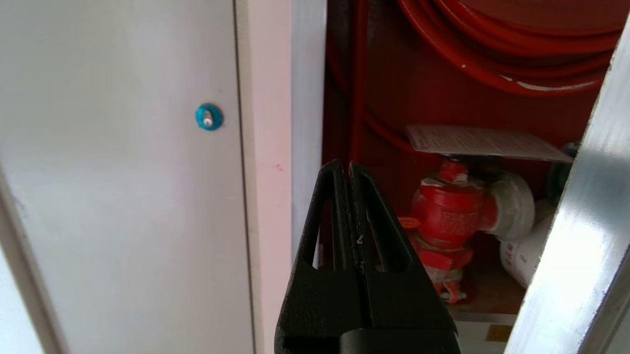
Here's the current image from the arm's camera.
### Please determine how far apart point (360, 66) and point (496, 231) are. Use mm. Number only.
332

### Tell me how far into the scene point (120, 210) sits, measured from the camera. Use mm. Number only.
718

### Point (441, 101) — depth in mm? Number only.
556

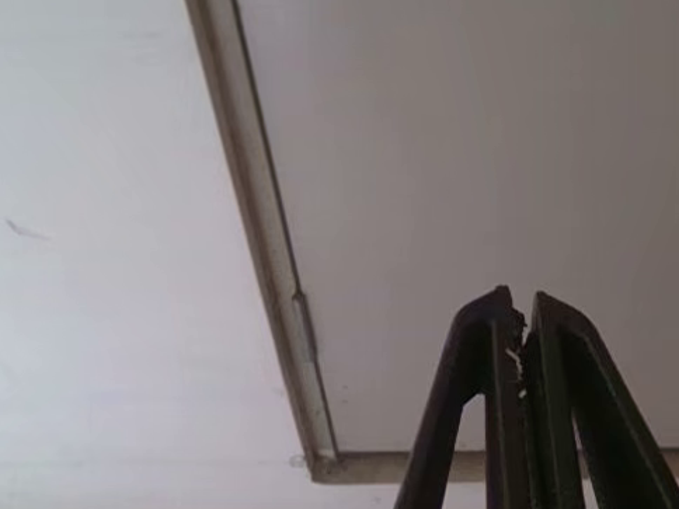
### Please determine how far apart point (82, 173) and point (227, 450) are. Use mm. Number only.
432

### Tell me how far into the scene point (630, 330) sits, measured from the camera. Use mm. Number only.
1014

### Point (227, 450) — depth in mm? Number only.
1174

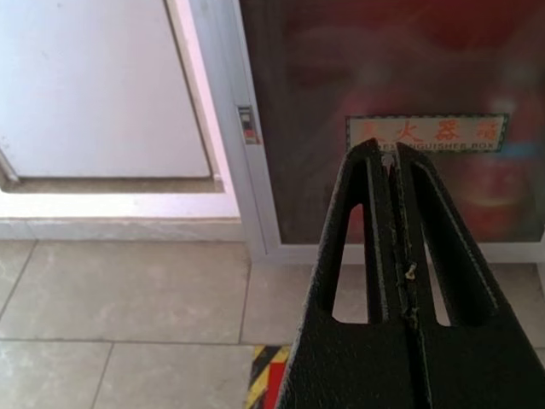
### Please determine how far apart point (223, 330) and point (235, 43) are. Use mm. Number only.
735

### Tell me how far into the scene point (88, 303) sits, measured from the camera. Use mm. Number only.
1446

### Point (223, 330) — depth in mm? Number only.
1349

